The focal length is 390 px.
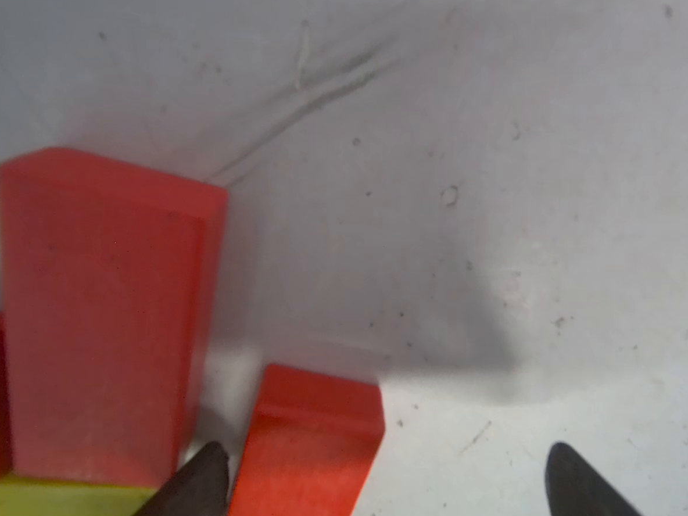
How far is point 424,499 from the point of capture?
0.386ft

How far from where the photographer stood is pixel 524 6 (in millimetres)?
65

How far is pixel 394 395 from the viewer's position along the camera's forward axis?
0.101 metres

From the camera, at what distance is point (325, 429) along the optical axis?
8.7 cm

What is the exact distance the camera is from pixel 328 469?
91mm

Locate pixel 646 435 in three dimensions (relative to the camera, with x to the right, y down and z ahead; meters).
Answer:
(0.092, 0.050, 0.109)

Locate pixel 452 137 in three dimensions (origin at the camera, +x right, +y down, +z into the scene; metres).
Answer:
(0.022, -0.022, 0.074)

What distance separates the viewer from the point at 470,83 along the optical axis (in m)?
0.070

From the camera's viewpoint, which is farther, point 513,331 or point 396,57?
point 513,331

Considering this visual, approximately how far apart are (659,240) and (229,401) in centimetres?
10.9

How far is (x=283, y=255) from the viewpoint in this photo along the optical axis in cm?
8.5

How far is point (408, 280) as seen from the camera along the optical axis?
0.286ft

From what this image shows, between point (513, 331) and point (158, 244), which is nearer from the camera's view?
point (158, 244)

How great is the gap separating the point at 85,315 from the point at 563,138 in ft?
0.306

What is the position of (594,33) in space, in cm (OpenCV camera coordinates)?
(4.6, -3.9, 6.6)

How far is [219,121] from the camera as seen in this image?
0.242 feet

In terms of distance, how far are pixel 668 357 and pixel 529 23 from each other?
9.1cm

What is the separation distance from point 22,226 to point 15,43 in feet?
0.092

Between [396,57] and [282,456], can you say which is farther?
[282,456]

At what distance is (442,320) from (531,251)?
2.5cm

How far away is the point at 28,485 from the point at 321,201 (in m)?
0.081
